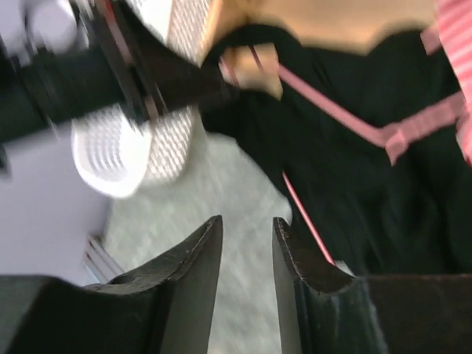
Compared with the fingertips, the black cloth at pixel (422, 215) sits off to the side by 12.9 centimeters to the right.
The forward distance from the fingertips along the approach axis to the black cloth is 5.0 centimeters.
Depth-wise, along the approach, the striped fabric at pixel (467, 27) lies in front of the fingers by 10.4 centimeters.
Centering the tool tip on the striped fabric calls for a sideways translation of 12.7 centimeters to the right.
